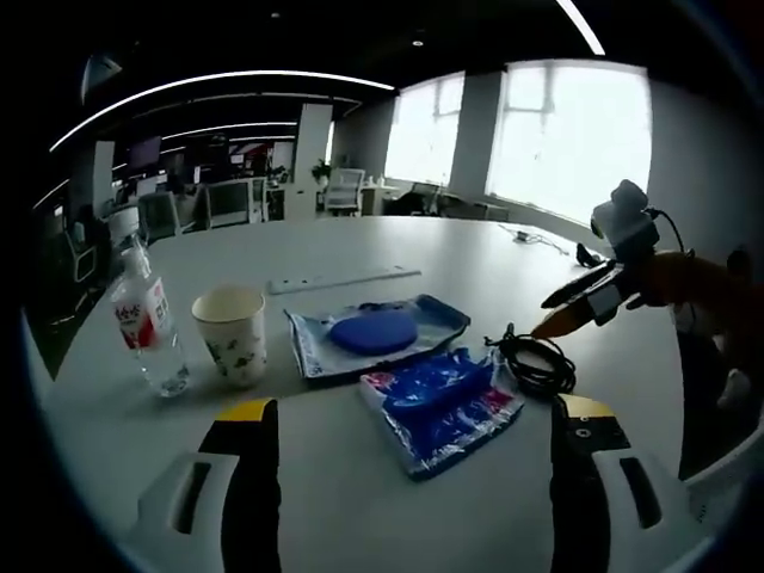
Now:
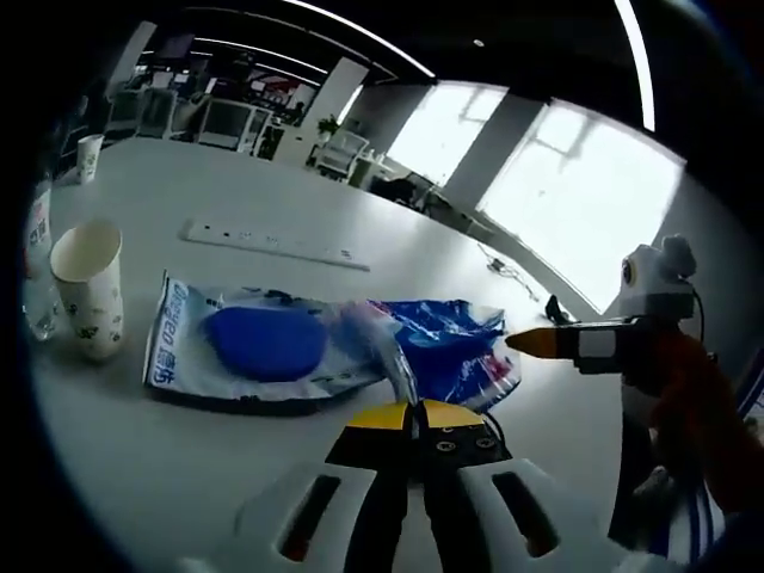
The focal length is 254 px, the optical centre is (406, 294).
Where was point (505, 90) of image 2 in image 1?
[462, 74]
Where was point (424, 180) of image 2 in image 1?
[429, 186]
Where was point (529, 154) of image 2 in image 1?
[510, 124]
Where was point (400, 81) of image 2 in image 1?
[365, 105]
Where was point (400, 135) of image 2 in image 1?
[388, 154]
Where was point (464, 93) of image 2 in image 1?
[428, 92]
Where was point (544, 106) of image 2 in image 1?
[503, 74]
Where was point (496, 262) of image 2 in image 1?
[519, 234]
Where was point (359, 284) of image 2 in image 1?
[420, 284]
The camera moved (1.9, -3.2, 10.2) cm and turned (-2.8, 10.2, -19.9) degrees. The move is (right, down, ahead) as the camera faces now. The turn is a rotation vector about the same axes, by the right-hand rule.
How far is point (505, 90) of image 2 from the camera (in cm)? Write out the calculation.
Same point in image 1: (462, 74)
Lens distortion: too large to triangulate
Depth by eye ≈ 235.8 cm
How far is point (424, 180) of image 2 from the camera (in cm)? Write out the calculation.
Same point in image 1: (429, 186)
Lens distortion: too large to triangulate
Depth by eye ≈ 248.3 cm
